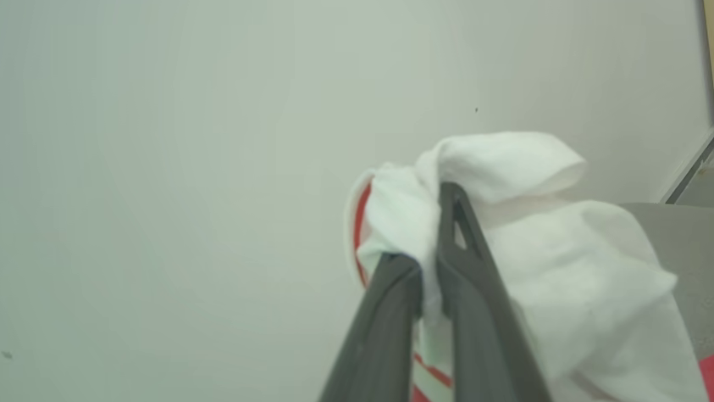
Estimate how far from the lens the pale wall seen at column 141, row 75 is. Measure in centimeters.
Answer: 43.0 centimeters
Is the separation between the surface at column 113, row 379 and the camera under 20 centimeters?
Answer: no
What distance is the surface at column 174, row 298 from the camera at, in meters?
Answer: 0.459 meters
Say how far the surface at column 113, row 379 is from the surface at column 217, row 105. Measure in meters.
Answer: 0.286 meters
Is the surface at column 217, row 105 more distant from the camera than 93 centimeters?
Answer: no
